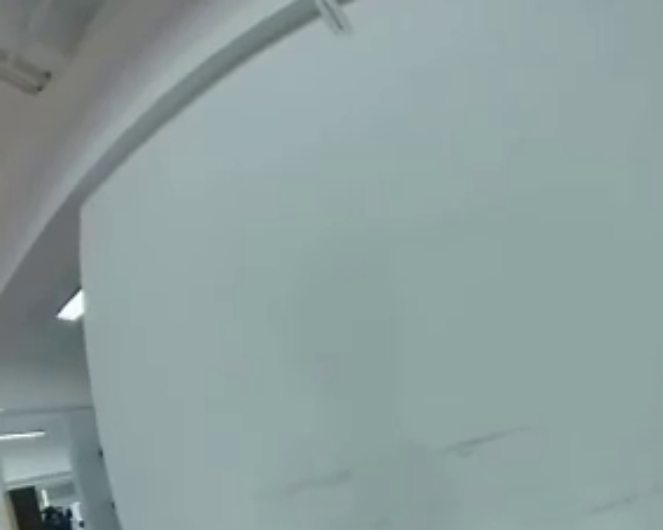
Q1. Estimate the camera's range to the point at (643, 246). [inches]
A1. 17.6 inches

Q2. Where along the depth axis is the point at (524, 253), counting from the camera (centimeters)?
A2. 52.6 centimeters

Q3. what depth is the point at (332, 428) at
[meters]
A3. 0.573 meters

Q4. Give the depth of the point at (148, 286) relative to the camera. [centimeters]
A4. 92.0 centimeters

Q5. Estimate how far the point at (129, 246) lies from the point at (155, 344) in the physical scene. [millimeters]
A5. 333 millimeters

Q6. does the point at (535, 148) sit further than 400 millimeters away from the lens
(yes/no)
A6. yes

